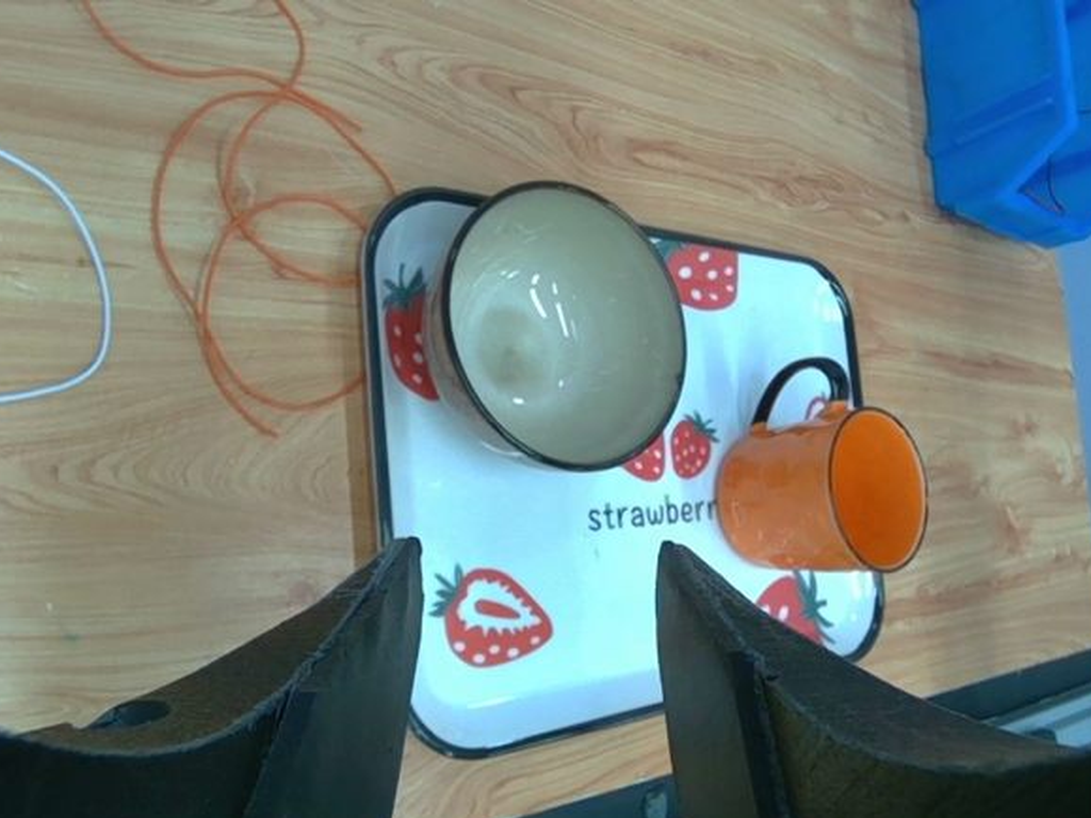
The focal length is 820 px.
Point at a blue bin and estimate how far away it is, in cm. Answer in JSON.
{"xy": [1018, 155], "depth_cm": 61.2}
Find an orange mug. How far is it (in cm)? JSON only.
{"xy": [824, 479], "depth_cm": 41.5}
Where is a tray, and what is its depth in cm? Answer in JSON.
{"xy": [539, 538], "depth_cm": 41.4}
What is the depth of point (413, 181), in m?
0.400
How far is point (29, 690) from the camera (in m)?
0.288
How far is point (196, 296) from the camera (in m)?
0.337
